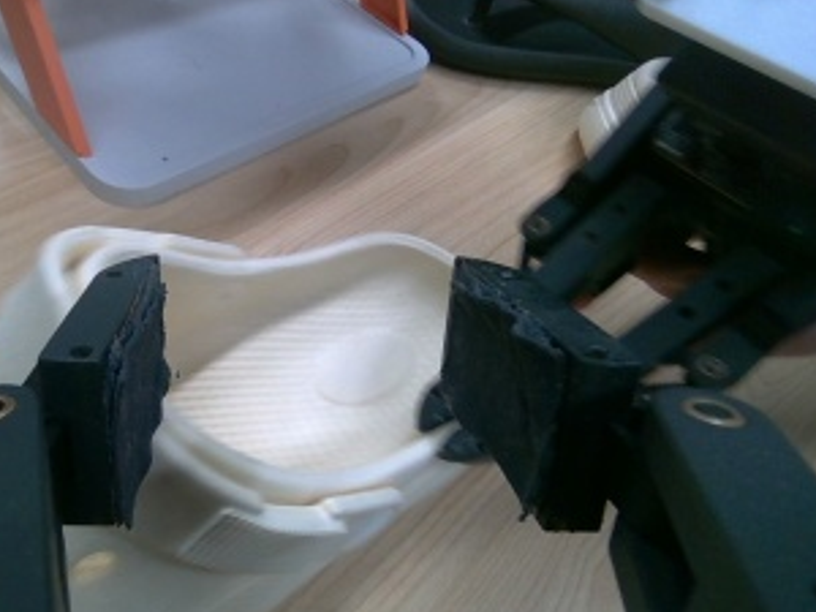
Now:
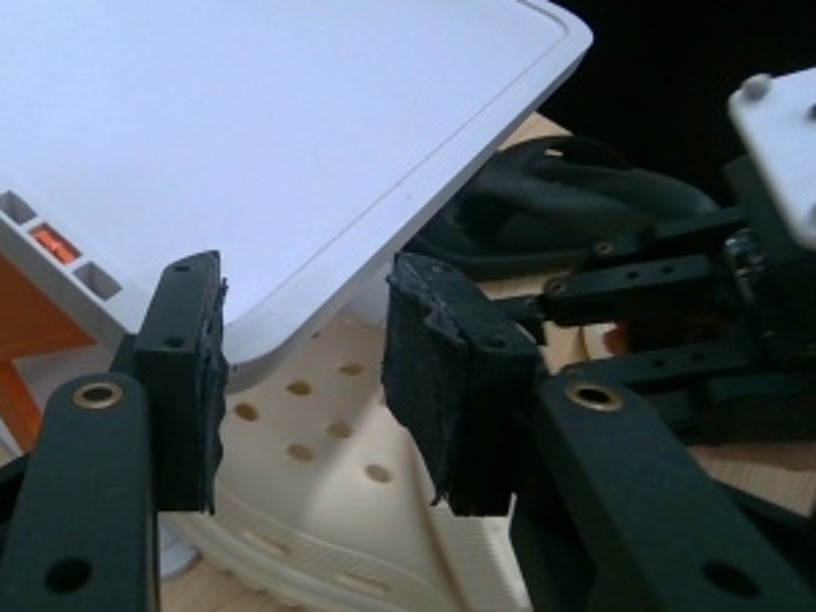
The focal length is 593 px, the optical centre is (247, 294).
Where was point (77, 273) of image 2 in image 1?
out of view
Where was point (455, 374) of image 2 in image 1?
on the gripper
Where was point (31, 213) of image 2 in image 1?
out of view
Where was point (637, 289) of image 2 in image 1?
moved
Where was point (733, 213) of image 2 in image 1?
moved
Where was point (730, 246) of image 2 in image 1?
moved
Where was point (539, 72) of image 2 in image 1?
out of view
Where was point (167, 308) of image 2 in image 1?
on the gripper
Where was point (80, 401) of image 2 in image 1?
on the gripper
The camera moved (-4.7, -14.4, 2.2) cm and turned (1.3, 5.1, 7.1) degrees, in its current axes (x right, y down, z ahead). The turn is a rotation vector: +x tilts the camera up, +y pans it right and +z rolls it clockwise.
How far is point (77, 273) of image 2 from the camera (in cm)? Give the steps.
In image 1: out of view, so can't triangulate
Estimated depth ≈ 12.0 cm
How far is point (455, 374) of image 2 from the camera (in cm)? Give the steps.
In image 1: it moves with the camera, so can't triangulate
Estimated depth ≈ 8.0 cm
